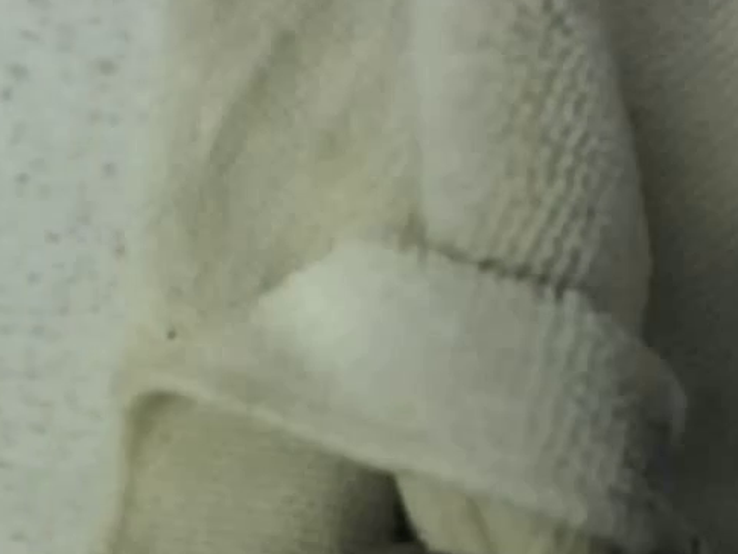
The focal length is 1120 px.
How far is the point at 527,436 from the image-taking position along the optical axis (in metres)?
0.133

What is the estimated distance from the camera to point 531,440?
13.3cm

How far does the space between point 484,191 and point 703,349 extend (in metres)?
0.046

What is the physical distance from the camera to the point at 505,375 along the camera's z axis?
0.137 metres

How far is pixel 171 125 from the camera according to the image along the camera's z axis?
0.166 metres

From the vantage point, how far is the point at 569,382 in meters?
0.134

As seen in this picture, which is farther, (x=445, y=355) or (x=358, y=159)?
(x=358, y=159)

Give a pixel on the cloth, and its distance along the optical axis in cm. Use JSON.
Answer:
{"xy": [286, 111], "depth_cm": 16.4}

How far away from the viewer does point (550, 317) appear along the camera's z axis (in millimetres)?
138

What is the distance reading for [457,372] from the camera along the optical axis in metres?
0.139

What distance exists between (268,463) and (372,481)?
1.6cm

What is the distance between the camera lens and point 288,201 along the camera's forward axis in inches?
6.54

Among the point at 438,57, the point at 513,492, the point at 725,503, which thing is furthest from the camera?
the point at 725,503

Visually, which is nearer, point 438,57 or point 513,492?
point 513,492

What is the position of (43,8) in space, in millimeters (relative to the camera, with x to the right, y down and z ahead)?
(-48, -39, 164)

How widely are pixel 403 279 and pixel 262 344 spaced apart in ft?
0.081

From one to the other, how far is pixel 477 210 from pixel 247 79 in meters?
0.041

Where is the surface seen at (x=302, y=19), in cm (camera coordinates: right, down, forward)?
(-1.0, -3.6, 16.1)
